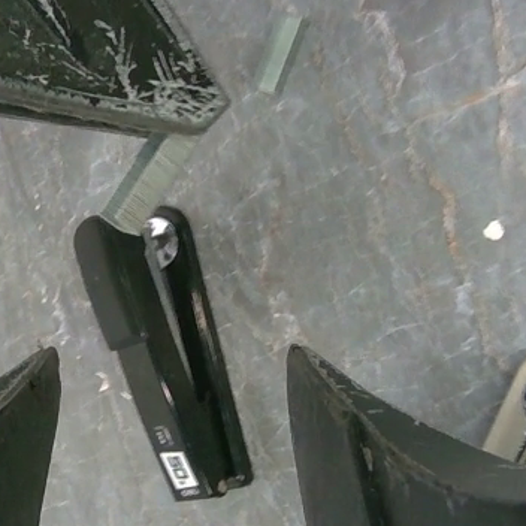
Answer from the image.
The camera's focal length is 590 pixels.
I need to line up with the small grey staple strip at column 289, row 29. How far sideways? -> 5.5 cm to the right.
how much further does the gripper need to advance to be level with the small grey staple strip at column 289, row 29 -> 19.0 cm.
